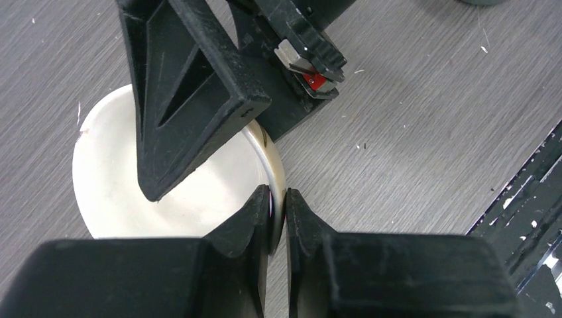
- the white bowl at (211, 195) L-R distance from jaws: 4.1 centimetres left
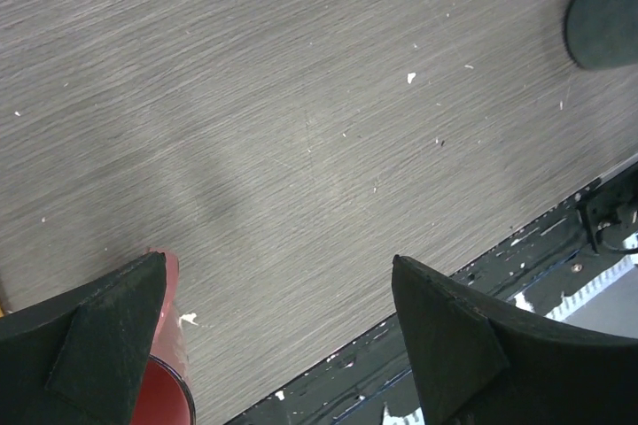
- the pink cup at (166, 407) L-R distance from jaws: 7.0 centimetres left
